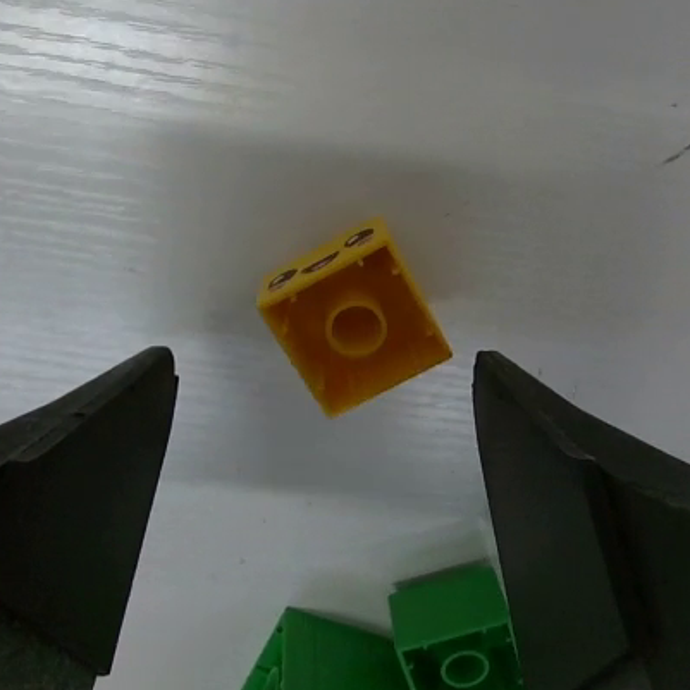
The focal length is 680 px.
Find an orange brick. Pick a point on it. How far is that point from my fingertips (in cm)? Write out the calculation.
Where the fingertips would meet: at (320, 364), depth ≈ 14.9 cm
Orange brick: at (345, 312), depth ≈ 14.6 cm
Ahead = object depth − fingertip depth = 14.6 − 14.9 = -0.3 cm
Right of the fingertips ≈ 0.5 cm
Down from the fingertips ≈ -1.2 cm
Distance = √(ahead² + right² + down²) = √((-0.3)² + 0.5² + (-1.2)²) = 1.3 cm
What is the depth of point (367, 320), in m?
0.146
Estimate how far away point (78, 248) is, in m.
0.157
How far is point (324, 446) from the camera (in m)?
0.179
